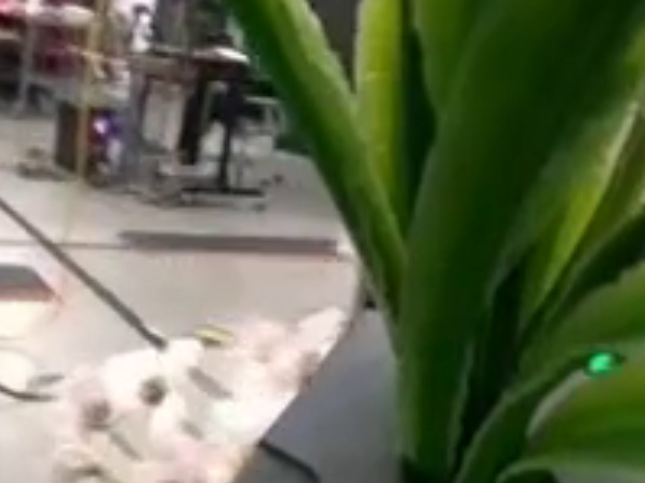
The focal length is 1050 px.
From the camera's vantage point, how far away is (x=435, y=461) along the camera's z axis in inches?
3.31

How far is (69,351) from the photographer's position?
3505 mm

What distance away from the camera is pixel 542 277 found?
0.082 m

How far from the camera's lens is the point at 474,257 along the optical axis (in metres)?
0.078

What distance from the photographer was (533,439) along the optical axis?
0.248 ft

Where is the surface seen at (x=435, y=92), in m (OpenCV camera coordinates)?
(0.008, -0.011, 0.077)

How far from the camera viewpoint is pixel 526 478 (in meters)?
0.074

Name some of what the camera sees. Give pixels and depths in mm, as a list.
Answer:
- green leafy stem [442, 231]: 78 mm

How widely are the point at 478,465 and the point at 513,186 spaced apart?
22 mm

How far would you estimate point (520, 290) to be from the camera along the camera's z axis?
82 mm

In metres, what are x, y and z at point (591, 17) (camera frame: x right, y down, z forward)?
(0.018, -0.015, 0.069)

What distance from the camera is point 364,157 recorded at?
0.082 metres
